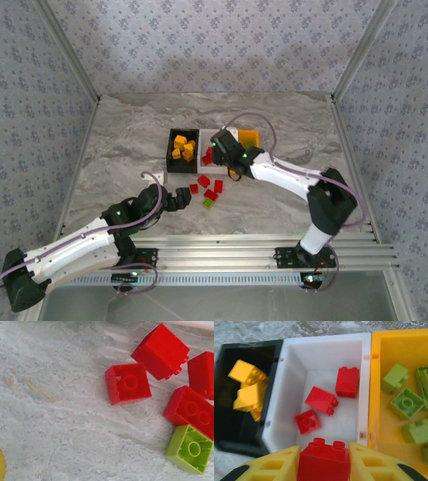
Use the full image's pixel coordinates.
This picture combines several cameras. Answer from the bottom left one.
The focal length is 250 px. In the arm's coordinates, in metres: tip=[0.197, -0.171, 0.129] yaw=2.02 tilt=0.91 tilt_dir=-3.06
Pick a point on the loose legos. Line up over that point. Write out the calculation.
Loose legos: pixel (161, 350)
Where the gripper would land: (65, 464)
Error right in the image: about 0.070 m
Error up in the image: about 0.097 m
Image right, in the arm's axes = (cos(yaw), sin(yaw)) = (cos(2.02), sin(2.02)) = (-0.434, 0.901)
Image up, in the arm's axes = (-sin(yaw), cos(yaw)) = (-0.901, -0.434)
Move = error right * image right + error up * image up = 0.070 * (-0.434, 0.901) + 0.097 * (-0.901, -0.434) = (-0.118, 0.021) m
Target = tip + move = (0.197, -0.171) + (-0.118, 0.021) = (0.079, -0.150) m
Length of the move = sqrt((-0.118)^2 + 0.021^2) = 0.120 m
Lined up to begin with (within 0.02 m)? 0.120 >= 0.02, so no
